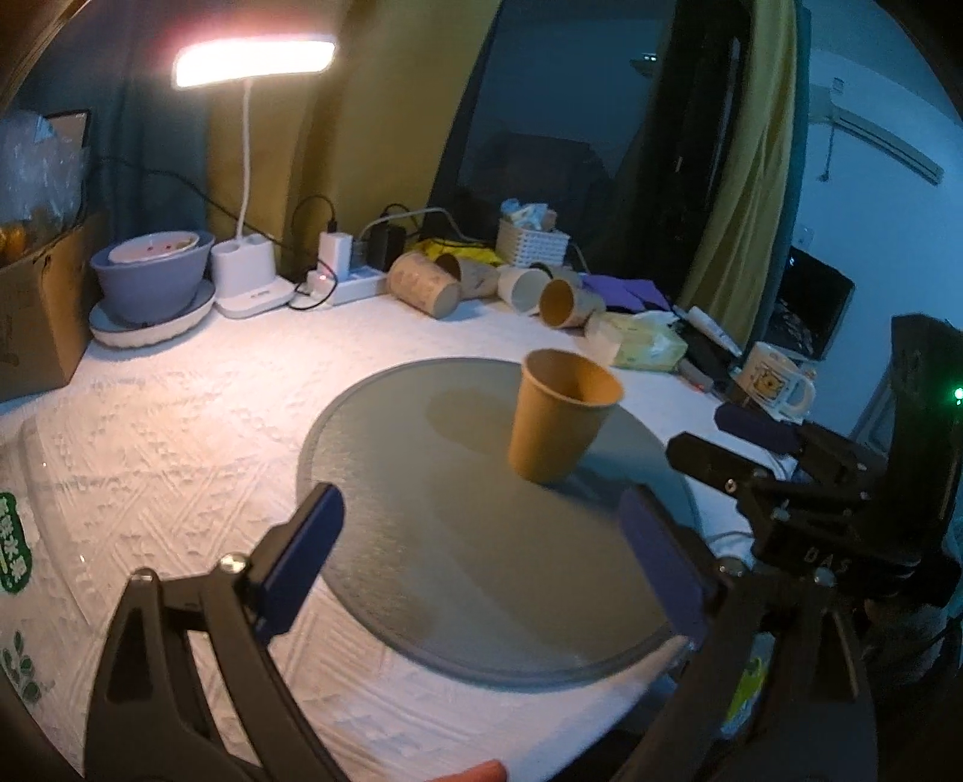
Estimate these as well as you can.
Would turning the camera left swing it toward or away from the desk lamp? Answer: toward
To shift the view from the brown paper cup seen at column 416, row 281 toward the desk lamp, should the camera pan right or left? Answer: left
